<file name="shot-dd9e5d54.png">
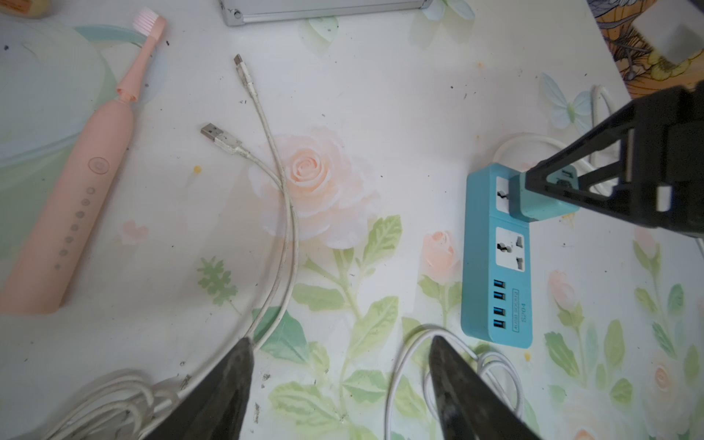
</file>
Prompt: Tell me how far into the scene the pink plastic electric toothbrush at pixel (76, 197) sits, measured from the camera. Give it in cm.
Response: 16.0

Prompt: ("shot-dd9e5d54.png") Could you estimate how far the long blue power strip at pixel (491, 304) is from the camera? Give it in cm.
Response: 21.5

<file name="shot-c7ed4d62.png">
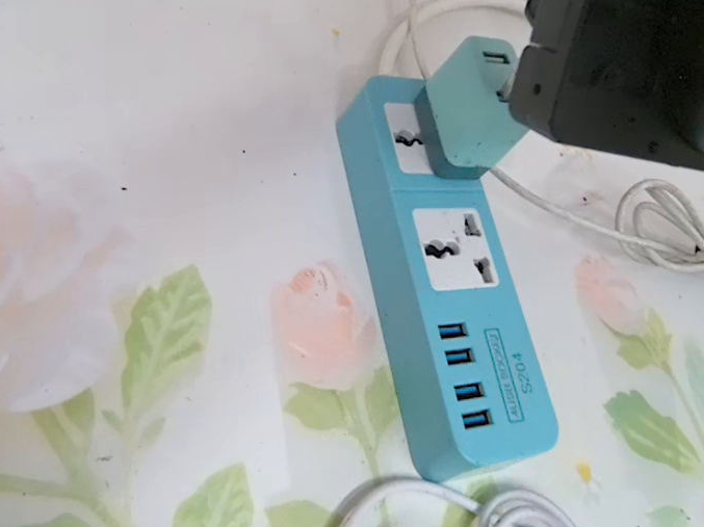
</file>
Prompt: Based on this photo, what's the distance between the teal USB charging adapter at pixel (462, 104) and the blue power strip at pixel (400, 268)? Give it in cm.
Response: 6.8

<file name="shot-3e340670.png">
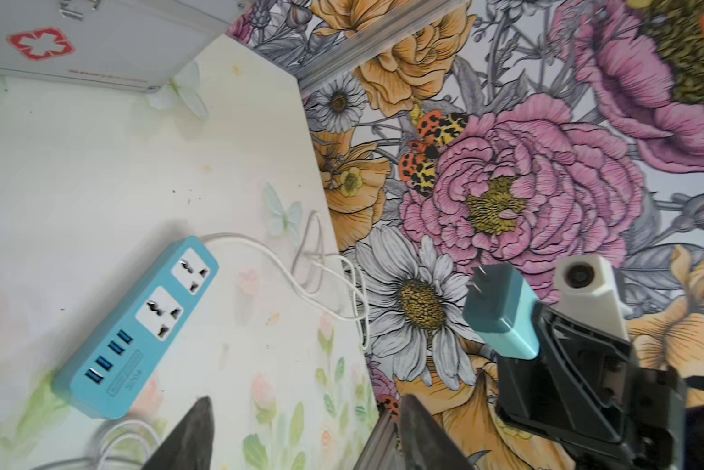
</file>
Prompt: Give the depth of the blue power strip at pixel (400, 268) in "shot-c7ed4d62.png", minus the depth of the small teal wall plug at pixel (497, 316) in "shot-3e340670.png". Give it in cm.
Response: 10.8

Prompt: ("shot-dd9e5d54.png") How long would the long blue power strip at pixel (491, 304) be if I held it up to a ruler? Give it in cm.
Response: 15.9

